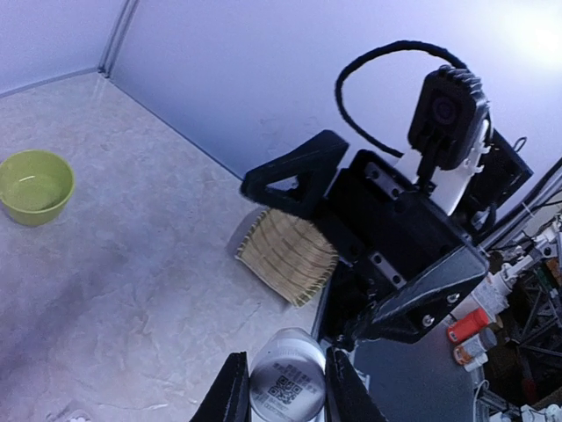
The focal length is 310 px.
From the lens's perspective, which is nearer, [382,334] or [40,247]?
[382,334]

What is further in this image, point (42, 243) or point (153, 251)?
point (153, 251)

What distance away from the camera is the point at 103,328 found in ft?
0.96

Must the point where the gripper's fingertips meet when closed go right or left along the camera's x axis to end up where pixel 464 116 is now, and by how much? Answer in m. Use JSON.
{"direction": "right", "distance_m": 0.089}

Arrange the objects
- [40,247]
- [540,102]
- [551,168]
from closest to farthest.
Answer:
[40,247], [540,102], [551,168]

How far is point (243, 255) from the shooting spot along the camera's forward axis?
0.46m

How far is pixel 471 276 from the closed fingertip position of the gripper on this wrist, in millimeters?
103

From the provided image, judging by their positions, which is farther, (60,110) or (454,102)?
(60,110)

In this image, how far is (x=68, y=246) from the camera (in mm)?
330

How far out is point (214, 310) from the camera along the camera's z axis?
401mm

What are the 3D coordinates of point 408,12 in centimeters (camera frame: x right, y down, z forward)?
(23.9, -37.4, 46.8)

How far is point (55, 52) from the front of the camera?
0.48 m

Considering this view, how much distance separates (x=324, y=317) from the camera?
1.638 ft

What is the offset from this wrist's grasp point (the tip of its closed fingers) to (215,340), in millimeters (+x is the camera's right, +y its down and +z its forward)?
(-86, 115, 275)

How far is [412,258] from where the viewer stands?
17.6cm

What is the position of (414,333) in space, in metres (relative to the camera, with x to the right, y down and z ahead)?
(0.073, 0.068, 0.153)

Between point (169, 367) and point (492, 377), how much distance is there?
3165 mm

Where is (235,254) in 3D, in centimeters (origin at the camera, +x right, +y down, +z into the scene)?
(-7.5, 6.9, 49.5)

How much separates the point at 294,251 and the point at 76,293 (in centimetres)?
37.7

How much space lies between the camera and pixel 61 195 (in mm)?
347

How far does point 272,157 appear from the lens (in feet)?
2.27

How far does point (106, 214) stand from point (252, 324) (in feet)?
0.86

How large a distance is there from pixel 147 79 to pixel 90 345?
0.64 m

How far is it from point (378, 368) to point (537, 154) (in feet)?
1.83

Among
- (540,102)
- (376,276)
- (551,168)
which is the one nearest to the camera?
(376,276)

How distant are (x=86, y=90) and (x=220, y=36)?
0.32 m

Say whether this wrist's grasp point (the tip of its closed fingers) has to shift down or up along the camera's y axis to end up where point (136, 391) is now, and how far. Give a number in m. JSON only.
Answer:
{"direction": "down", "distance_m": 0.141}
